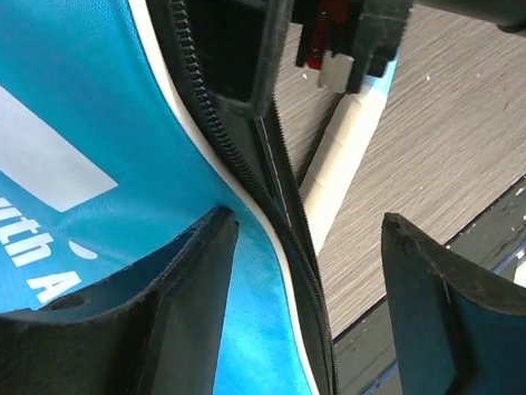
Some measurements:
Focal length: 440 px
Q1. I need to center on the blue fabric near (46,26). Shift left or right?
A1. Left

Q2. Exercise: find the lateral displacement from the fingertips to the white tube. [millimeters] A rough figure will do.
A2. 23 millimeters right

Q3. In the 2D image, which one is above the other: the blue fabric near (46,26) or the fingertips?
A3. The blue fabric near (46,26)

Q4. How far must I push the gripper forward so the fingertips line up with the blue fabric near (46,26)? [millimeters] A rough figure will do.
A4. Roughly 11 millimeters

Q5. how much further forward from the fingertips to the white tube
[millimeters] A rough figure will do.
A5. Roughly 91 millimeters

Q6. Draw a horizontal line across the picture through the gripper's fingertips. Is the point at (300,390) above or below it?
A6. Below

